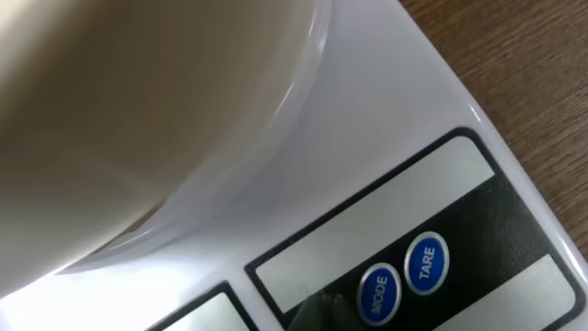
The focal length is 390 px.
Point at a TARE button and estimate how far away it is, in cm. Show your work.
Position in the image: (426, 260)
Opposite edges: (426, 232), (426, 294)
Size in the image = 294 - 232 = 62 px
Real size: about 1.5 cm
Depth = focal length * real size / size in the image = 390 * 1.5 / 62 = 9.4 cm
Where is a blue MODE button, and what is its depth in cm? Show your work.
Position in the image: (378, 296)
Opposite edges: (379, 263), (379, 325)
Size in the image = 325 - 263 = 62 px
Real size: about 1.5 cm
Depth = focal length * real size / size in the image = 390 * 1.5 / 62 = 9.4 cm
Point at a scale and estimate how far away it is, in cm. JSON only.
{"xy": [393, 214], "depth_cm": 9.9}
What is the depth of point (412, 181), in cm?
9.9
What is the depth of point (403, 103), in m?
0.10
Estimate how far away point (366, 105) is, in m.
0.10
